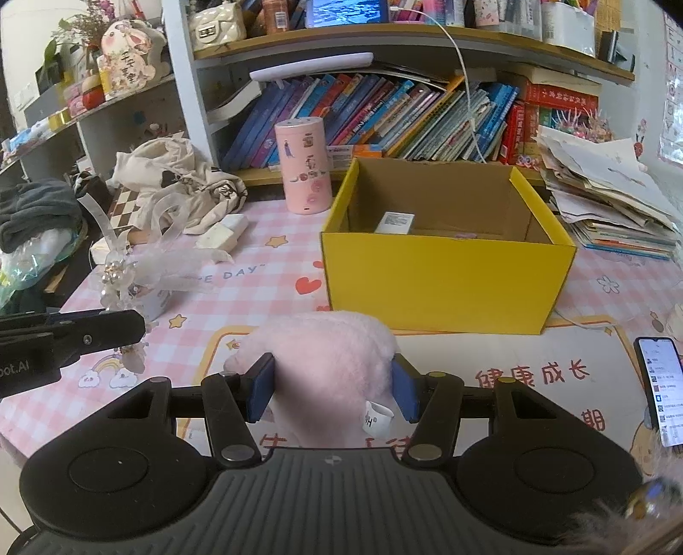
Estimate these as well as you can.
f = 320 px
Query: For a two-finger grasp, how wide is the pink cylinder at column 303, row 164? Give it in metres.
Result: 0.082 m
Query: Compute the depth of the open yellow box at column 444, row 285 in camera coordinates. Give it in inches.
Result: 11.3 in
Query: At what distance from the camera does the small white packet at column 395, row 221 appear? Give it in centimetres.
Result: 40.7 cm
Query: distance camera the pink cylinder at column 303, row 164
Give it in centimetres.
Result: 50.4 cm
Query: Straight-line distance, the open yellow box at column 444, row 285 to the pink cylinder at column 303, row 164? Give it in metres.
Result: 0.332 m
